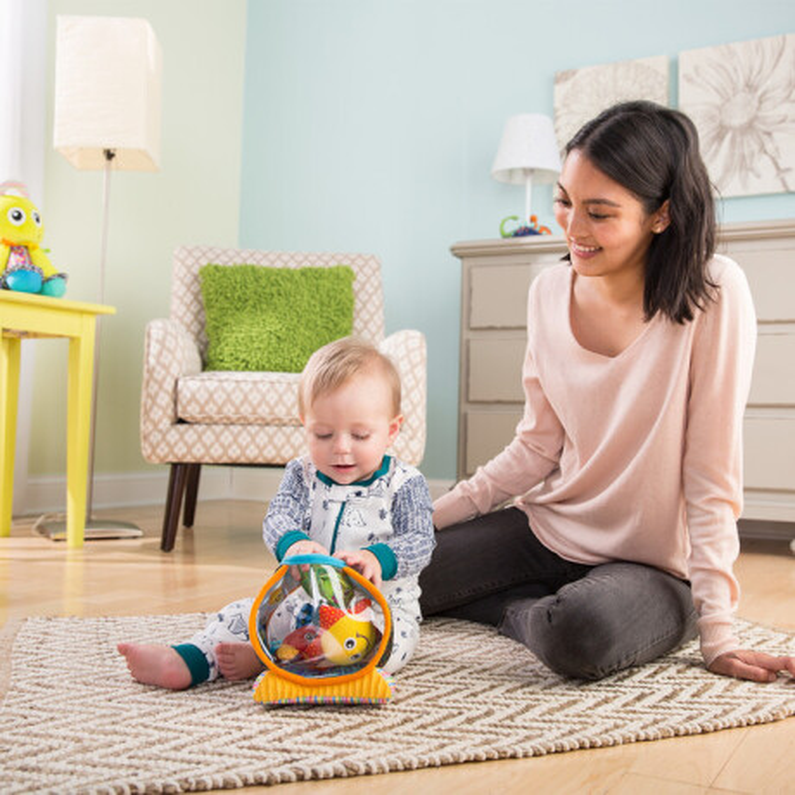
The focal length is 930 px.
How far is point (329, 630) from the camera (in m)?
1.057
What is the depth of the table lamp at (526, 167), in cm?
330.1
